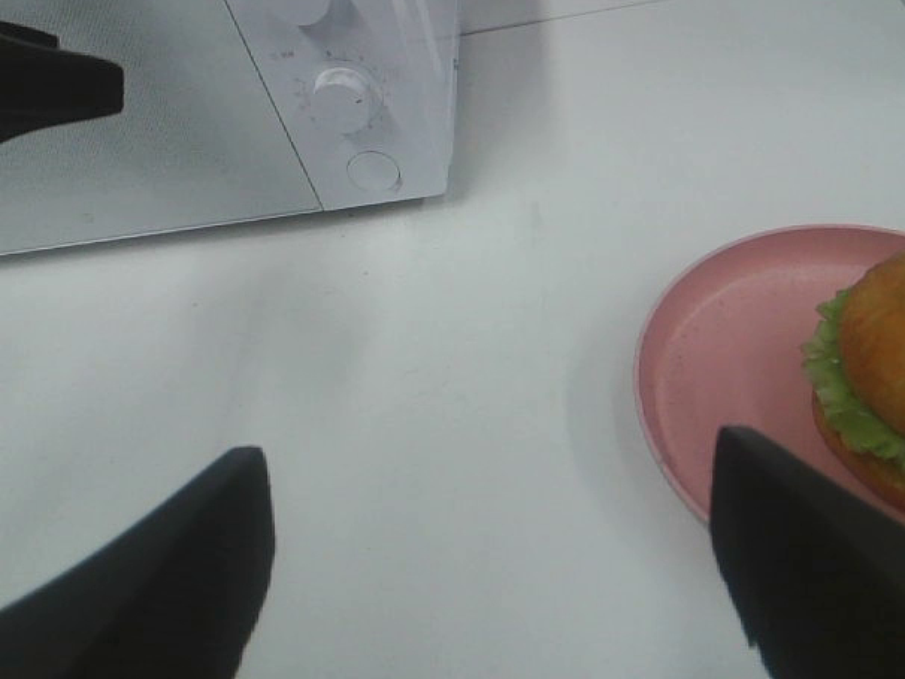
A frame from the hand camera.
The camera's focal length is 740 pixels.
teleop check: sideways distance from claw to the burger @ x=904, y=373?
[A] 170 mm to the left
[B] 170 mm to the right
B
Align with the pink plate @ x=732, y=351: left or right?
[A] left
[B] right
B
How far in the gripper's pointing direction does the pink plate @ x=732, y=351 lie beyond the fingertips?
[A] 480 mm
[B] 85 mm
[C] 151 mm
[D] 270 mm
D
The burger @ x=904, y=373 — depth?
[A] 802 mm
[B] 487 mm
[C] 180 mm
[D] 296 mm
D
